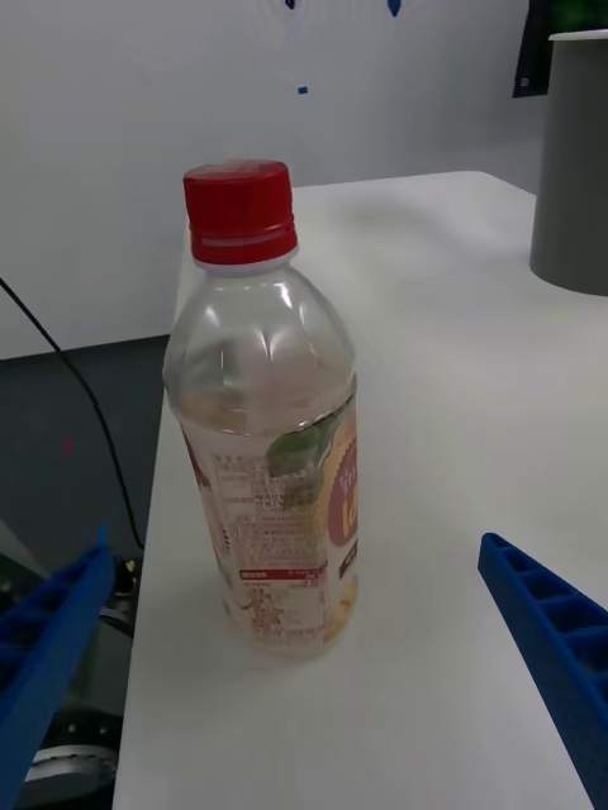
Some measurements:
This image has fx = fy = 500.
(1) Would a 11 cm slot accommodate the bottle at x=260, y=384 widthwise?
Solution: yes
